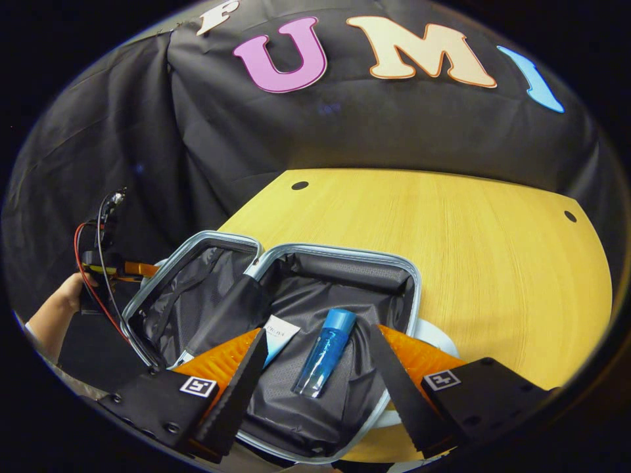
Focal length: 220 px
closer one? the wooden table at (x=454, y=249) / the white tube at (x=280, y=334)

white tube

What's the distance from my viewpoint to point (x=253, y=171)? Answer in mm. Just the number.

783

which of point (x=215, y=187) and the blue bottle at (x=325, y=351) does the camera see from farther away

point (x=215, y=187)

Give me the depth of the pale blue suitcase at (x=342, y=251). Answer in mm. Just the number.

299

